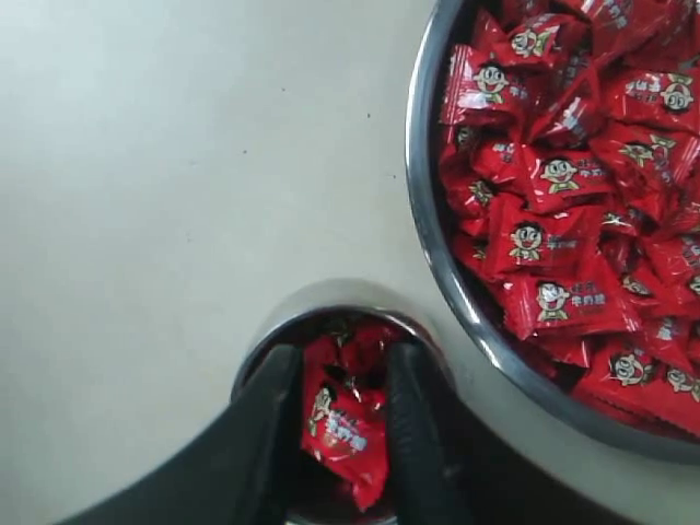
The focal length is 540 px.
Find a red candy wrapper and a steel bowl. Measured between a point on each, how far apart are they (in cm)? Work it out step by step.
Red candy wrapper: pixel (543, 245), depth ~ 20.0 cm
Steel bowl: pixel (453, 16), depth ~ 19.9 cm
Gap in the image plane ~ 9.0 cm
Depth gap = 20.0 - 19.9 = 0.1 cm
Straight-line distance = sqrt(gap in the image plane**2 + depth gap**2) = sqrt(9.0**2 + 0.1**2) = 9.0 cm
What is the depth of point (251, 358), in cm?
16.0
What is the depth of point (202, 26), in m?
0.238
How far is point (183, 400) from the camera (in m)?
0.237
